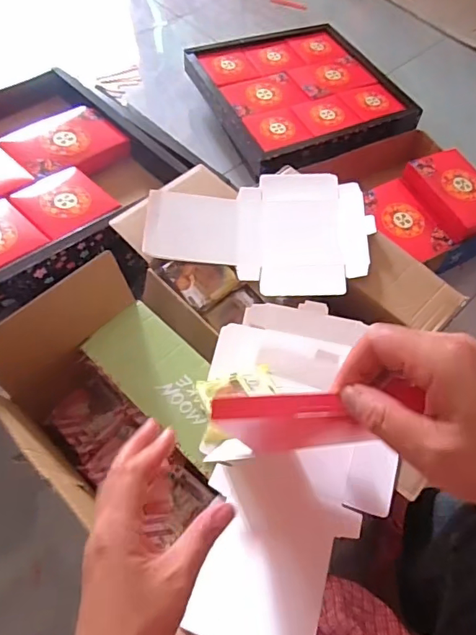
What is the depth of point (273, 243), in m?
0.776
